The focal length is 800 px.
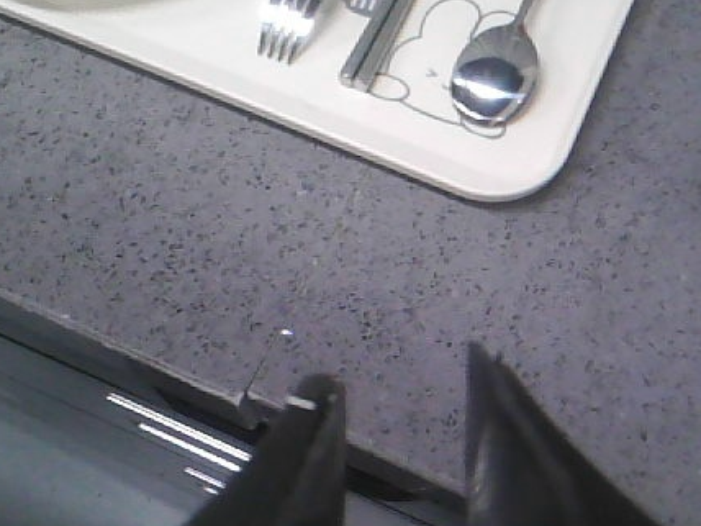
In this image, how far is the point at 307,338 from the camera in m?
0.31

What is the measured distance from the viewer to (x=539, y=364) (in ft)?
0.99

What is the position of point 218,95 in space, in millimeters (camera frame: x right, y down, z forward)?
(-57, -72, 349)

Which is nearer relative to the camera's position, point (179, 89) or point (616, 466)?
point (616, 466)

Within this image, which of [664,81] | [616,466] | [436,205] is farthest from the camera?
[664,81]

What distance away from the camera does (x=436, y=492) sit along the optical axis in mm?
293

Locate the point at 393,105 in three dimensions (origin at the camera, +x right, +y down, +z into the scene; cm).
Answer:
(1.9, -6.9, 35.2)

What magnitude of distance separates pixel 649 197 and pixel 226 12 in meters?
0.21

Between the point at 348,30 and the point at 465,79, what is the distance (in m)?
0.06

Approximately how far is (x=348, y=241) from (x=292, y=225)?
0.02 meters

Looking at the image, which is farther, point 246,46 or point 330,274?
point 246,46

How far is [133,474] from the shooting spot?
1011 millimetres

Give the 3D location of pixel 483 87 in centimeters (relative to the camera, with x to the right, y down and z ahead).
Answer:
(5.9, -7.7, 34.9)

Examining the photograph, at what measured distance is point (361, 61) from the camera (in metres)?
0.36

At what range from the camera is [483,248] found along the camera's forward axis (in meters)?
0.32

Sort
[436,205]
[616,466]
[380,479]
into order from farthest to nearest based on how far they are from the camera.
[436,205] > [380,479] > [616,466]

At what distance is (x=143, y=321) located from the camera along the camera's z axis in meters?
0.31

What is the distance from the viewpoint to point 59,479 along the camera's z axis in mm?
1013

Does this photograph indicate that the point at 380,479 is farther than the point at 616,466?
Yes

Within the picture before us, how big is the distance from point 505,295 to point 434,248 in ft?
0.11

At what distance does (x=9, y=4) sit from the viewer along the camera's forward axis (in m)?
0.38

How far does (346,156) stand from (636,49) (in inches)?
5.71

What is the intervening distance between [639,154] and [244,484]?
0.29 metres
